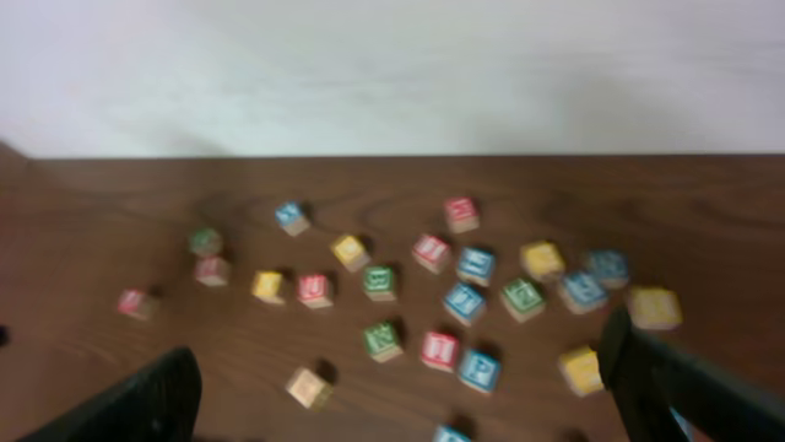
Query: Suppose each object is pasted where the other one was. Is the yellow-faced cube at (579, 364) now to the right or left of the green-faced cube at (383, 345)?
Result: Left.
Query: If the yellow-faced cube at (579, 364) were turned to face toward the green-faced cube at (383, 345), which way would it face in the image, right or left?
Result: Left.
